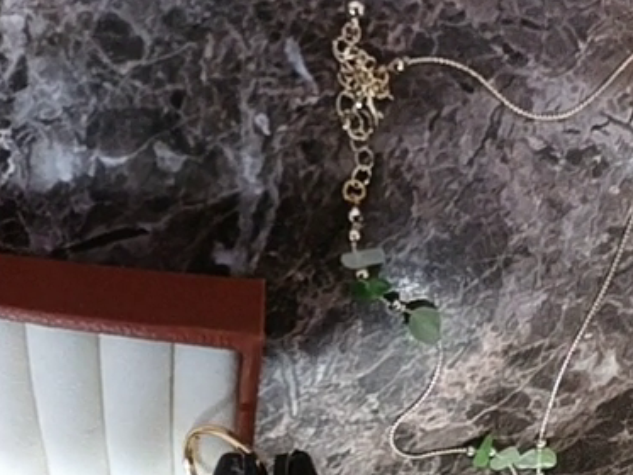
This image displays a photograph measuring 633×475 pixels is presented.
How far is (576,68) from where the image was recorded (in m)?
0.11

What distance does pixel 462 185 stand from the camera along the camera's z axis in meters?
0.11

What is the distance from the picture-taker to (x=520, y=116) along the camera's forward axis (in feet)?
0.36

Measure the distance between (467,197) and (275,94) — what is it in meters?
0.04

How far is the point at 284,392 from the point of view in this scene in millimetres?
128

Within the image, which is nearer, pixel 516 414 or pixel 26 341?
pixel 26 341

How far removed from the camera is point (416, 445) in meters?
0.14

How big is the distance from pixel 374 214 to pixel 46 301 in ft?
0.21

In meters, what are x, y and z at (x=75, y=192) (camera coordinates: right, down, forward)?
(-0.048, -0.008, 0.109)

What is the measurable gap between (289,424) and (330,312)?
3.1 cm

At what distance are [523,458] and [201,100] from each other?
0.12m

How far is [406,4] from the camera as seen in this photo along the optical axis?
101 mm

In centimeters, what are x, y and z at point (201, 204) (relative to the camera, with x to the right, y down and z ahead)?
(-2.2, -0.6, 11.2)

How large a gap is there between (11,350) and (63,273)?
0.061ft

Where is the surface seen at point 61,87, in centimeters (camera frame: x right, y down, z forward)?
(-4.9, -2.8, 10.2)

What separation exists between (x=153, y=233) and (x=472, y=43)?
0.239 ft

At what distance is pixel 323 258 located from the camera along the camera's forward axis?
11.7 centimetres

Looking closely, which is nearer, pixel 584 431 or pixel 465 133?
pixel 465 133

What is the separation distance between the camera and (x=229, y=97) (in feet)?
0.34

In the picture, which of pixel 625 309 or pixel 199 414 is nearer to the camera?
pixel 199 414

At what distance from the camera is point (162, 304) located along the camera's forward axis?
0.333 ft
